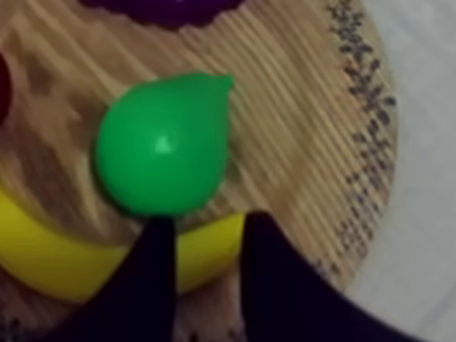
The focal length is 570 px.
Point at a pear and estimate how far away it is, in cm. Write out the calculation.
Position in the image: (163, 137)
Edges: (98, 140), (228, 147)
Size in the image = √((228 - 98)² + (147 - 140)²) = 130 px
Actual size ≈ 6.5 cm
Distance from the camera = focal length × actual size / size in the image = 570 × 6.5 / 130 = 28.5 cm
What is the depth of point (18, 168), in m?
0.321
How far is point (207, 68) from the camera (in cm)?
34.4
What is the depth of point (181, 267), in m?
0.283
